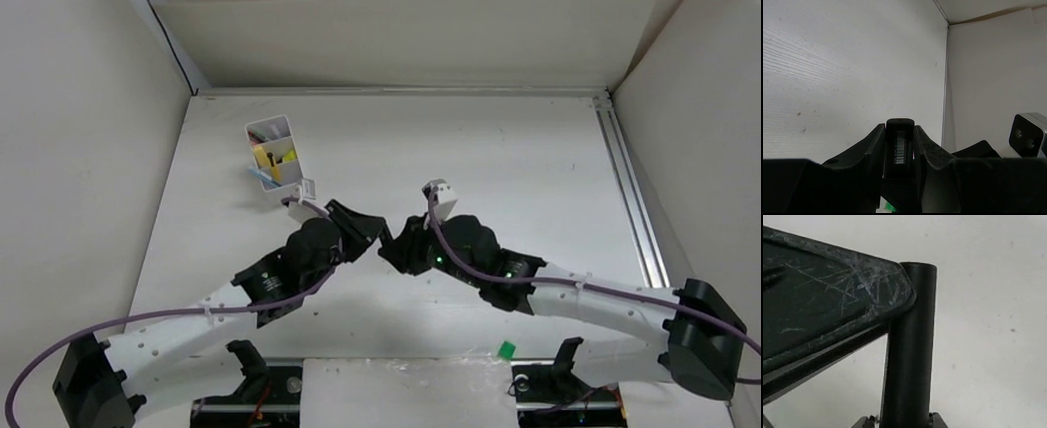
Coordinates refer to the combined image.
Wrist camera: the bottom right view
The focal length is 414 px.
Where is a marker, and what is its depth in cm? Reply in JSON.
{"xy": [905, 387], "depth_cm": 12.2}
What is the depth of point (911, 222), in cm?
40.3
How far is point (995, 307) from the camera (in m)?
0.330
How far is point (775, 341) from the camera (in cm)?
10.8
